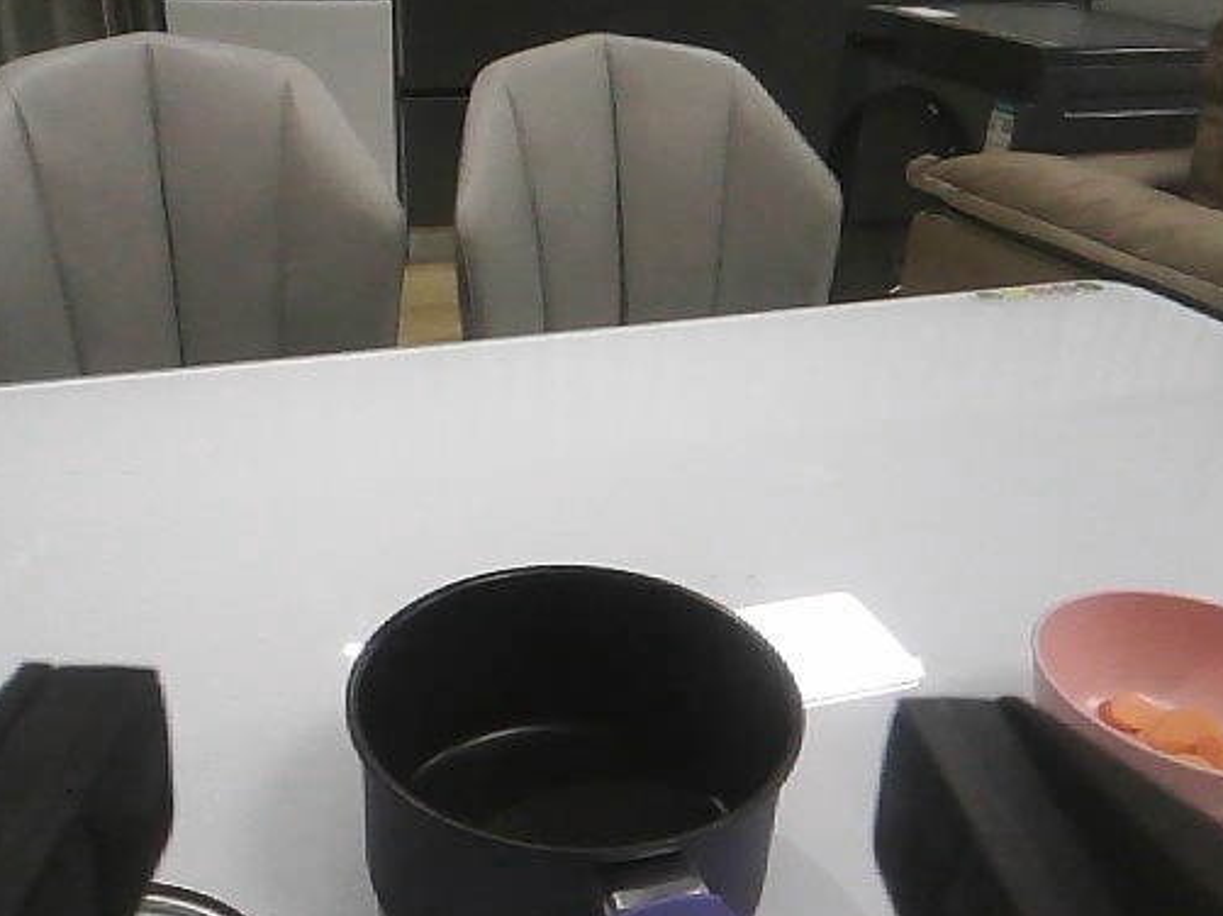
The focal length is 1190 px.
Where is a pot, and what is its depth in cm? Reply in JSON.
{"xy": [576, 732], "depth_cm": 54.1}
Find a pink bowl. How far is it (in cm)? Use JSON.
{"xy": [1190, 651], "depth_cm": 55.9}
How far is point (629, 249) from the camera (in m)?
1.445
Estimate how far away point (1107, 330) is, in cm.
102.9
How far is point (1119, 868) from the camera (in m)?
0.084
